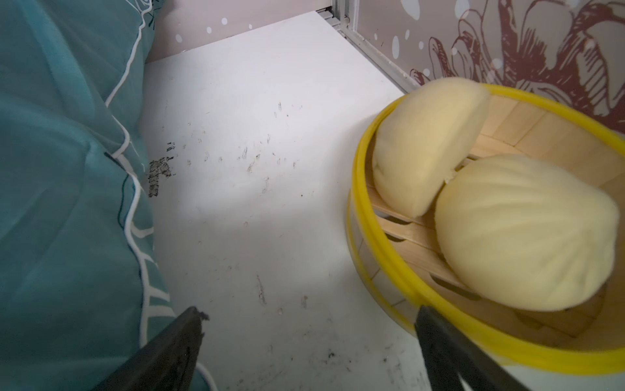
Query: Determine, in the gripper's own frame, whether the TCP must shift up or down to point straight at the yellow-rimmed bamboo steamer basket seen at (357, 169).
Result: up
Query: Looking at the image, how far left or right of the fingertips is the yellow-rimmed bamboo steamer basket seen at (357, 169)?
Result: 2.8 cm to the right
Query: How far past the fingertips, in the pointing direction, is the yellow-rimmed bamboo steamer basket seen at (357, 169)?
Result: 6.5 cm
